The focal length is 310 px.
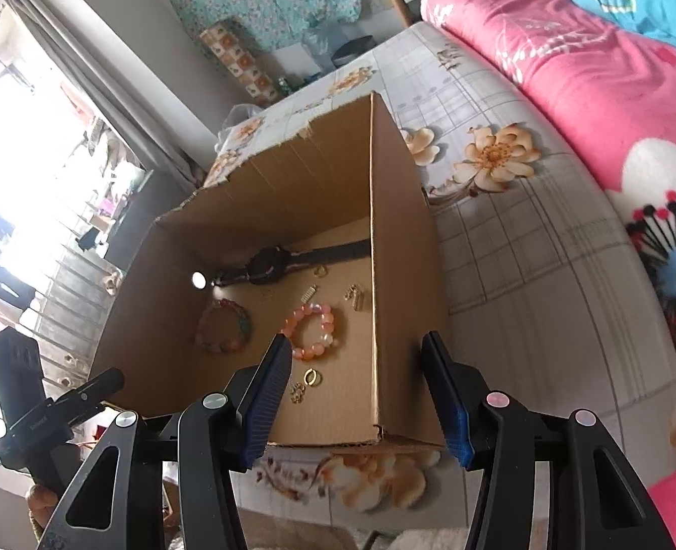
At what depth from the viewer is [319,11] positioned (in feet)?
4.68

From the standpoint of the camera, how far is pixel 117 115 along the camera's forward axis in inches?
51.66

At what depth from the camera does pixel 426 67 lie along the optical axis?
0.38 metres

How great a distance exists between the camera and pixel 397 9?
2.228 ft

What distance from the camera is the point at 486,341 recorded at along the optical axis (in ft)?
0.59

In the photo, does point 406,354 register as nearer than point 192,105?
Yes

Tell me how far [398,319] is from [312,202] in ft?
0.63

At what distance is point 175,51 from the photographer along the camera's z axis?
1378 millimetres

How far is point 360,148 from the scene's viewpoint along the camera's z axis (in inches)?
8.97

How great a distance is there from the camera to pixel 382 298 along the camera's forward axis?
0.11 metres

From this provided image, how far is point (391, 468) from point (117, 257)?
5.435 feet

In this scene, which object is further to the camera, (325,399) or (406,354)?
(325,399)

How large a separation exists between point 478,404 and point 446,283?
15.6cm

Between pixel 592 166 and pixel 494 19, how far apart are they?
0.34m

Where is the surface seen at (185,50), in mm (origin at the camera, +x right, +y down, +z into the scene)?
(-1044, -1471, 1461)

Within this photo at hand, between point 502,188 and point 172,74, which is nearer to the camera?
point 502,188

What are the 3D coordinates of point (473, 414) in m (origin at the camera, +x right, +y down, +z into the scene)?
(0.035, 0.037, 0.069)
